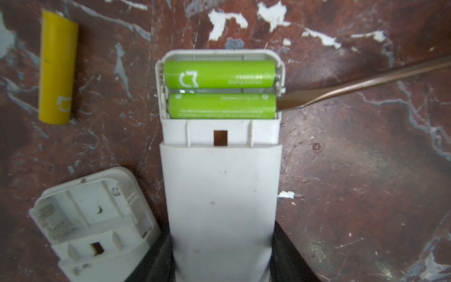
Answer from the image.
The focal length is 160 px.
on the wrist cam picture how far up or down is the slim yellow cylinder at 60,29 from where the fingers aim
[A] 10 cm up
[B] 10 cm down
Answer:
[A]
How far is the white plastic shell at 221,182 from my fingertips?
[A] 2 cm
[B] 9 cm
[C] 4 cm
Answer:
[C]
Tell me the sideways distance I'd have to cover to line up with the slim yellow cylinder.
[A] 6 cm right
[B] 6 cm left
Answer:
[B]
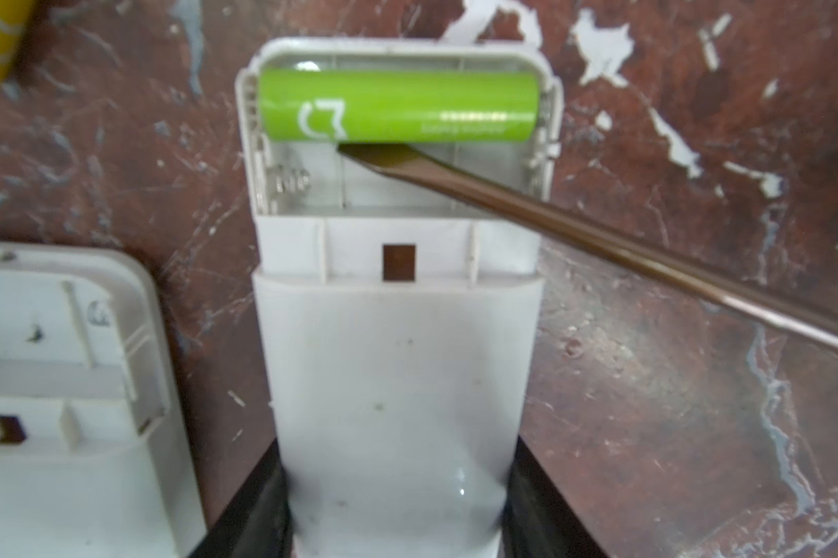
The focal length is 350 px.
How far is the white plastic shell at 49,466 from my fingertips?
[A] 12 cm
[B] 8 cm
Answer:
[B]
